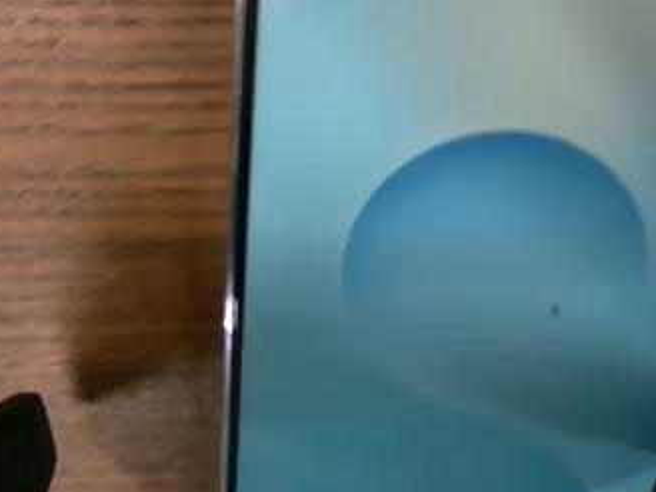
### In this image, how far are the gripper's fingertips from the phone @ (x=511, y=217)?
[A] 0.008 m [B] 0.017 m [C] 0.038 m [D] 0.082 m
C

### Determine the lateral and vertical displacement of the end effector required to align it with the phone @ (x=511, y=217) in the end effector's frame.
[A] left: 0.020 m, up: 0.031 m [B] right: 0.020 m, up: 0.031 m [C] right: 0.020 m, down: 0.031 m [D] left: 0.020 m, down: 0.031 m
B

